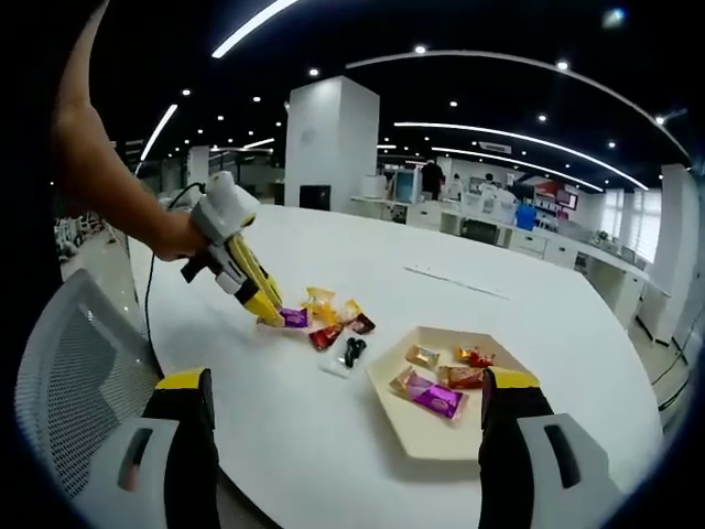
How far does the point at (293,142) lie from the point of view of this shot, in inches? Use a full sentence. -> From where the picture was taken, the point at (293,142) is about 121.8 in away.
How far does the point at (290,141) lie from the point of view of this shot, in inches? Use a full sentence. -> From where the picture was taken, the point at (290,141) is about 123.0 in away.
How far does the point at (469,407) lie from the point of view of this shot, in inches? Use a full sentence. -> From where the picture was taken, the point at (469,407) is about 7.9 in away.
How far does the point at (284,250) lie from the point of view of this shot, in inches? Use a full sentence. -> From where the picture was taken, the point at (284,250) is about 27.5 in away.
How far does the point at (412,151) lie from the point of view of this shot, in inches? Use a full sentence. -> From where the picture was taken, the point at (412,151) is about 220.8 in away.
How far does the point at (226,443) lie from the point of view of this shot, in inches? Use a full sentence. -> From where the picture was taken, the point at (226,443) is about 6.0 in away.
